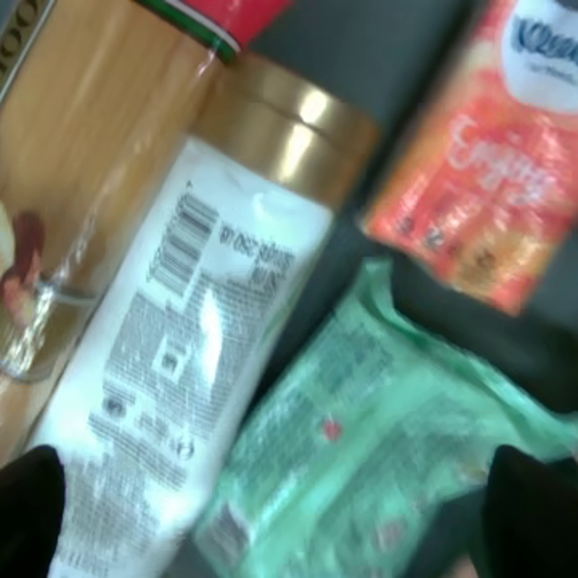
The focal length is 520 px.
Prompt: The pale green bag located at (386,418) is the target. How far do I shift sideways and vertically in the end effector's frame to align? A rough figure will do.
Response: Right by 37 mm, down by 31 mm

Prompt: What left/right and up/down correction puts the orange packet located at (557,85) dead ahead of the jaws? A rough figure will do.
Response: Right by 75 mm, up by 61 mm

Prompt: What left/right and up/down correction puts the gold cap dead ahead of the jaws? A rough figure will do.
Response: Right by 10 mm, up by 50 mm

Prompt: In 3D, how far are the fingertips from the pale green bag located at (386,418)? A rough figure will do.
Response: Roughly 71 mm

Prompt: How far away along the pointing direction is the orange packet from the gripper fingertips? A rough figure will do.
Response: Roughly 70 mm

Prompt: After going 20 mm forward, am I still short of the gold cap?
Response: Yes

